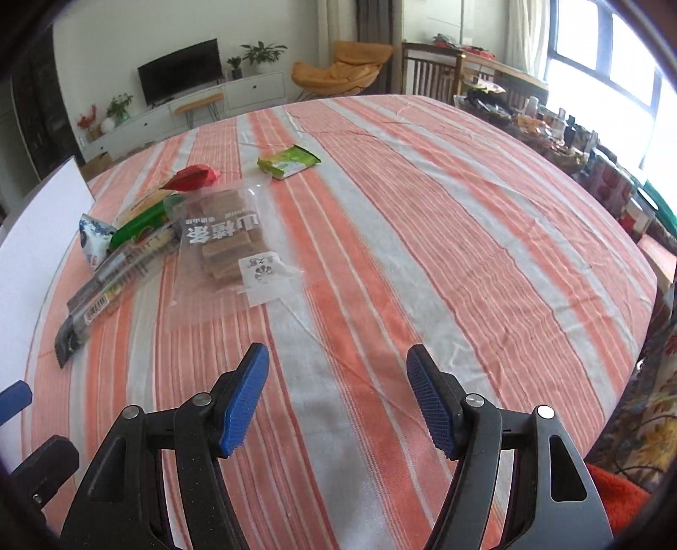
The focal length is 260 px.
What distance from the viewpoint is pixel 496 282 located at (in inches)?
6.46

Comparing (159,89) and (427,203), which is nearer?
(427,203)

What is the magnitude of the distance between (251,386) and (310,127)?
1.292 ft

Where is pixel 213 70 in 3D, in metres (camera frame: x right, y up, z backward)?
(-1.224, 2.110, -1.774)

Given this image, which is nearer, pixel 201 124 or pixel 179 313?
pixel 179 313

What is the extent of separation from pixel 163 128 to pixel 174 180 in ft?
9.05

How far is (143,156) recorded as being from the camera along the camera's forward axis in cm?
38.4

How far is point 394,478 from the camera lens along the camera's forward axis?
0.310ft

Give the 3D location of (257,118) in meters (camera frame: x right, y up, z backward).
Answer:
(-0.151, 0.315, -0.425)

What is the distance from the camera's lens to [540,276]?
0.17m

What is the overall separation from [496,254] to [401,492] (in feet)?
0.59

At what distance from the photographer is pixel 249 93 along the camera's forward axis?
2.02m

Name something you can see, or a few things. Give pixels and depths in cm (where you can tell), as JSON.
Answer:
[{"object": "cluttered shelf", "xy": [600, 169]}, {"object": "clear bag", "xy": [228, 250]}, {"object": "small green packet", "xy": [290, 160], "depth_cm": 26.6}]

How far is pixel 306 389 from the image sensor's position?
0.13 metres

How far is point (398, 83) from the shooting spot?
1.86m

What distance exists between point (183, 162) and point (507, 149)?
1.735 feet

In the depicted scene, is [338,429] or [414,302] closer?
[338,429]

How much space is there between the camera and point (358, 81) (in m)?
1.45
